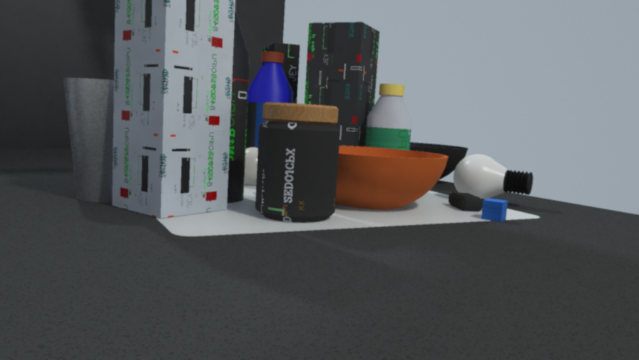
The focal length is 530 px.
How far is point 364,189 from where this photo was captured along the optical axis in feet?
1.584

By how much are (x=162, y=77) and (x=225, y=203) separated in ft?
0.396

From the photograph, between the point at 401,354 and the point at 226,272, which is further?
the point at 226,272

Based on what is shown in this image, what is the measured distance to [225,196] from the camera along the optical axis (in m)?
0.459

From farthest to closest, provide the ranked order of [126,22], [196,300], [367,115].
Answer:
[367,115] → [126,22] → [196,300]

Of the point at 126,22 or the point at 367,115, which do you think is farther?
the point at 367,115

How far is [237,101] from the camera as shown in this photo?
19.35 inches

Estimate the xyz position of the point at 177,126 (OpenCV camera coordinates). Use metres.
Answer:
(-0.110, -0.041, 0.411)

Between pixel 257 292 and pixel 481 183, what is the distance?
0.393m

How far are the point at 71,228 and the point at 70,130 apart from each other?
0.133 metres

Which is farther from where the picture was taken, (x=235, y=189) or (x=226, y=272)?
(x=235, y=189)

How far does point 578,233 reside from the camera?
18.03 inches

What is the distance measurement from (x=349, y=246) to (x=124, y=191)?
0.199 meters

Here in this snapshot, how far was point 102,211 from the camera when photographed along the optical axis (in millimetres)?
426

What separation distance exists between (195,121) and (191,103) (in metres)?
0.015

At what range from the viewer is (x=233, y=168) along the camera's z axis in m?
0.498

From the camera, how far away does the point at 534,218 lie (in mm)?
520

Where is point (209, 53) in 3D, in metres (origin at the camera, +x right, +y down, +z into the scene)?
(-0.088, -0.101, 0.427)

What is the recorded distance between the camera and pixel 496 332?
22.5 centimetres

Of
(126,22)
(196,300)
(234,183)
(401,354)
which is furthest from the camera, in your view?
(234,183)

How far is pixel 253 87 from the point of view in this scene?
697 millimetres

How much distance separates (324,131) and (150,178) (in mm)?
141

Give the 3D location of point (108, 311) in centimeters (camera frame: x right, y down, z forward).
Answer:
(-8.8, 5.5, 22.3)
